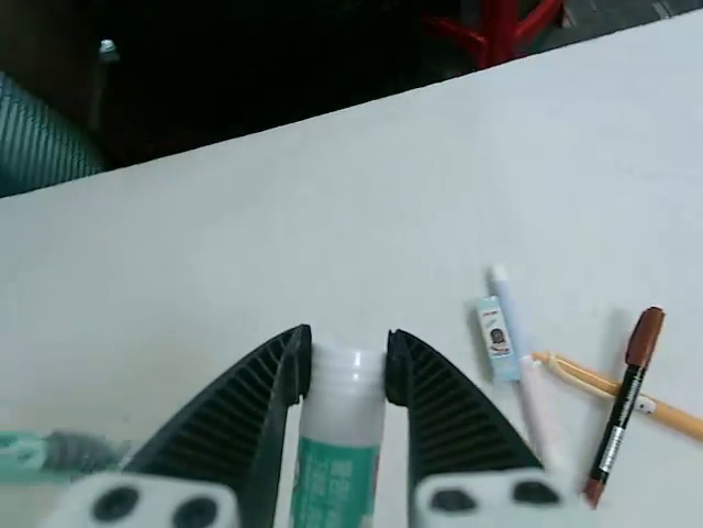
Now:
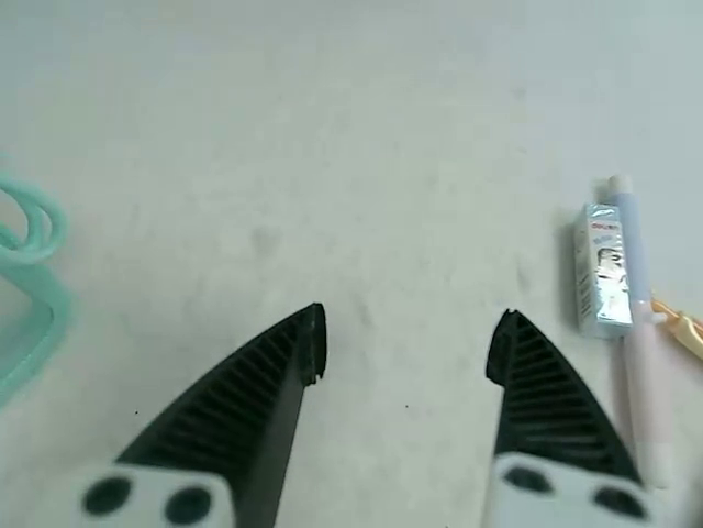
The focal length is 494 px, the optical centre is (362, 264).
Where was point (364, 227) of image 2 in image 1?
[334, 326]
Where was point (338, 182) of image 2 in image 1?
[307, 297]
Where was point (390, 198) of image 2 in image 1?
[344, 298]
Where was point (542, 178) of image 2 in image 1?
[437, 249]
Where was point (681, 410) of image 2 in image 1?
[549, 390]
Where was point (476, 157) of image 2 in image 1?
[391, 246]
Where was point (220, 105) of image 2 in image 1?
[205, 260]
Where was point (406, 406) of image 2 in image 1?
[394, 440]
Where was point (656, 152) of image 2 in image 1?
[508, 200]
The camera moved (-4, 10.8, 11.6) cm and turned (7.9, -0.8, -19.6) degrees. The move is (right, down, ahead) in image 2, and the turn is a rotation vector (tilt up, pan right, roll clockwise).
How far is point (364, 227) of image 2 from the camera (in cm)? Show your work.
In image 1: (334, 326)
Lens distortion: small
Without the rotation = (334, 326) rotated by (-7.9, 0.8, 19.6) degrees = (309, 383)
Shift in y = 383 - 227 = 156 px
Pixels from centre = 383 - 264 = 119 px
Depth = (focal length × move down - pixels from centre × move ahead) / shift = (494 × 10.8 - 119 × 11.6) / 156 = (5335.2 - 1380.4) / 156 = 3954.8 / 156 = 25.4 cm
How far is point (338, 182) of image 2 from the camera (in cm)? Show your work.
In image 1: (307, 297)
Lens distortion: small
Without the rotation = (307, 297) rotated by (-7.9, 0.8, 19.6) degrees = (293, 345)
Shift in y = 345 - 182 = 163 px
Pixels from centre = 345 - 264 = 81 px
Depth = (focal length × move down - pixels from centre × move ahead) / shift = (494 × 10.8 - 81 × 11.6) / 163 = (5335.2 - 939.6) / 163 = 4395.6 / 163 = 27.0 cm
